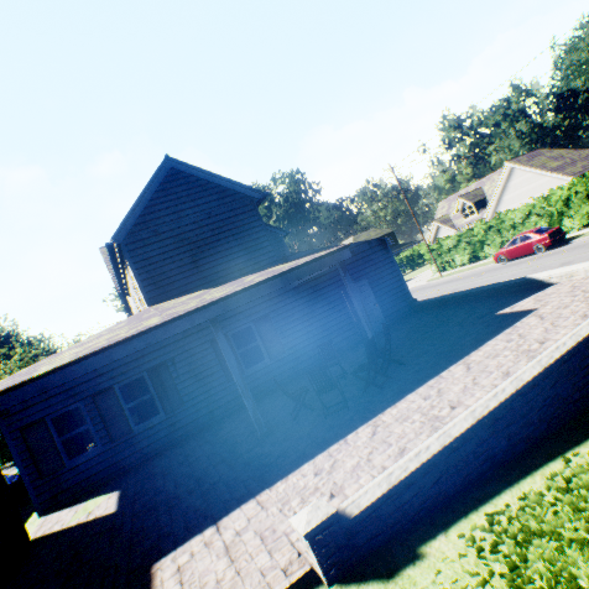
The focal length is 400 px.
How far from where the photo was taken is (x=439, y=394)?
24.3 feet

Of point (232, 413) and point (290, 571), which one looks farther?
point (232, 413)

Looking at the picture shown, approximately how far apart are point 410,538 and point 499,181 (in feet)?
148

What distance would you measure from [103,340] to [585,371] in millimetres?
9545

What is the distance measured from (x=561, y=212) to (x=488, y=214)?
56.4ft

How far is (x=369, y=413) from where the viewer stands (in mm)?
8026

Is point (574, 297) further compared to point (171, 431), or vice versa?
point (171, 431)

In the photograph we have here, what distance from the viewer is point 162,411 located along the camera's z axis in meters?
13.2

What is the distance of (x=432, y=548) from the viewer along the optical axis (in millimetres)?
4260

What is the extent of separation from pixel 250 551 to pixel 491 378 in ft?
15.8

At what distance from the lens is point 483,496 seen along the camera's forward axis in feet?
15.8

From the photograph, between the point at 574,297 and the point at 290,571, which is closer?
the point at 290,571

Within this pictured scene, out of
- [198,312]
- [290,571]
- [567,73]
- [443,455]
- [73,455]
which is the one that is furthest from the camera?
[567,73]

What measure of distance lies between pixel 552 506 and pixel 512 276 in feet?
71.0

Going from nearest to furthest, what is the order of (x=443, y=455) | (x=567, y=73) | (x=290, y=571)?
(x=290, y=571)
(x=443, y=455)
(x=567, y=73)

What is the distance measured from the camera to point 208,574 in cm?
517

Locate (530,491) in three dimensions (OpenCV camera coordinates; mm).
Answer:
(2683, 2242, 4536)

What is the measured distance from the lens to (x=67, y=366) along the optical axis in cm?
812

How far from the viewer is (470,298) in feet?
47.0

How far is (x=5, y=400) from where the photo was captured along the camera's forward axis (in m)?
7.70

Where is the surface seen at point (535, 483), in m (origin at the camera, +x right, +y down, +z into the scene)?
(2.83, 2.22, 4.69)

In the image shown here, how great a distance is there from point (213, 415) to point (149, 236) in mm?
6629

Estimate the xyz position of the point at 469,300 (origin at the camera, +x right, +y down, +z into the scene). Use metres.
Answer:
(6.38, 0.20, 14.35)
